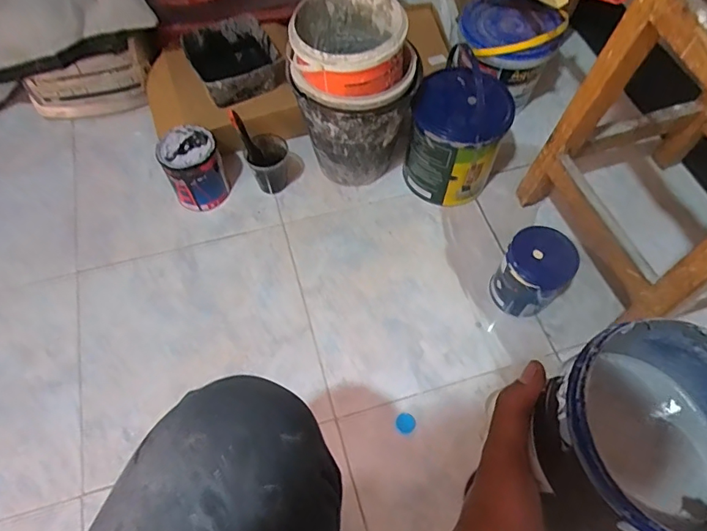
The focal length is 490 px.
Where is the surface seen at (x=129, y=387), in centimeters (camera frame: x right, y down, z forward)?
(-34.5, 18.8, 75.4)

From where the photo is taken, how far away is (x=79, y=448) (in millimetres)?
728

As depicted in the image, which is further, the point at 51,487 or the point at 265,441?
the point at 51,487

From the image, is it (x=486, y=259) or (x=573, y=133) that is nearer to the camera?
(x=573, y=133)

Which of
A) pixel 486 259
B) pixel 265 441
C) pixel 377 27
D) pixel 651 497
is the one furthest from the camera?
pixel 486 259

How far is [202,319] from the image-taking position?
82.5 centimetres

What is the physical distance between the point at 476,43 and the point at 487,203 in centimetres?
31.3

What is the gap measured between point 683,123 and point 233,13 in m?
0.900

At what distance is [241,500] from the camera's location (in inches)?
12.63

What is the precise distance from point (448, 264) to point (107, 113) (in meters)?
0.759

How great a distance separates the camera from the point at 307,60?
0.722 meters

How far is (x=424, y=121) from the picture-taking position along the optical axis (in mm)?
835

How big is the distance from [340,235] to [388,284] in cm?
14.0

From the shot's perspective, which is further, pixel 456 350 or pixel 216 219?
pixel 216 219

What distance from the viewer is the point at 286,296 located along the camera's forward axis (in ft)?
2.867

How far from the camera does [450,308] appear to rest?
86.6cm

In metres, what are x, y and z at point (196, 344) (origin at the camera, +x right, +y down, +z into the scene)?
(-0.257, 0.128, 0.801)

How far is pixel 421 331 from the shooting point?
2.777ft

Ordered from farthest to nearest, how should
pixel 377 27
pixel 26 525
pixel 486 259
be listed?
pixel 486 259 > pixel 377 27 > pixel 26 525

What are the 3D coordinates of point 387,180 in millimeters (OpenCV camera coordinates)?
(69, -173, 1002)

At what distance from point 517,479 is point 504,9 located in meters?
0.958

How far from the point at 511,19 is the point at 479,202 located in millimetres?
369

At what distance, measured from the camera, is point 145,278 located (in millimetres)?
852
